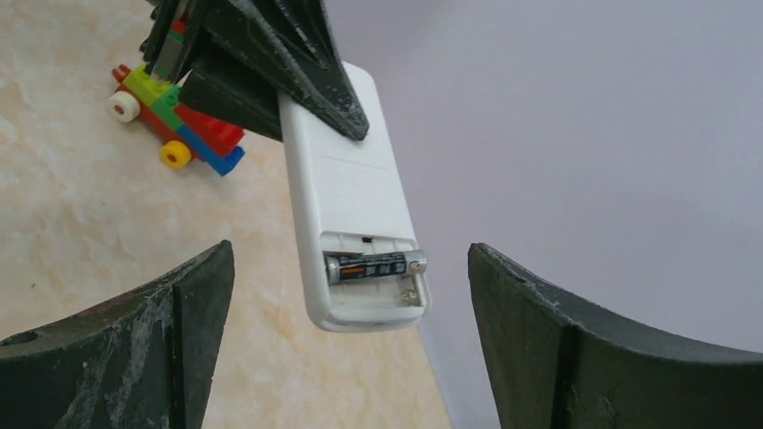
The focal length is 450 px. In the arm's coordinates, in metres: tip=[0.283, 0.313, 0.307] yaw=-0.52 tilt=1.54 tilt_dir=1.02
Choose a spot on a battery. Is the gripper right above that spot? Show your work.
Battery: pixel (357, 266)
Going straight down, the gripper lands at: (317, 271)
Error right in the image ≈ 0.014 m
Error up in the image ≈ 0.006 m
Image right, in the arm's axes = (cos(yaw), sin(yaw)) = (cos(-0.52), sin(-0.52)) = (0.868, -0.497)
Image up, in the arm's axes = (-sin(yaw), cos(yaw)) = (0.497, 0.868)
Move = error right · image right + error up · image up = 0.014 · (0.868, -0.497) + 0.006 · (0.497, 0.868) = (0.015, -0.002) m
Goal = tip + move = (0.283, 0.313) + (0.015, -0.002) = (0.298, 0.311) m
Length of the move = √(0.015² + (-0.002)²) = 0.015 m
Lined up (within 0.02 m)? 0.015 < 0.02, so yes
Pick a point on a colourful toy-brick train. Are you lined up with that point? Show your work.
Colourful toy-brick train: pixel (196, 136)
Going straight down, the gripper lands at: (317, 271)
Error right in the image ≈ 0.031 m (as if seen from straight overhead; perspective puts the point's pixel left of the landing spot)
Error up in the image ≈ 0.236 m
Image right, in the arm's axes = (cos(yaw), sin(yaw)) = (cos(-0.52), sin(-0.52)) = (0.868, -0.497)
Image up, in the arm's axes = (-sin(yaw), cos(yaw)) = (0.497, 0.868)
Move = error right · image right + error up · image up = 0.031 · (0.868, -0.497) + 0.236 · (0.497, 0.868) = (0.144, 0.189) m
Goal = tip + move = (0.283, 0.313) + (0.144, 0.189) = (0.427, 0.502) m
Length of the move = √(0.144² + 0.189²) = 0.238 m
Lined up (within 0.02 m)? 0.238 ≥ 0.02, so no
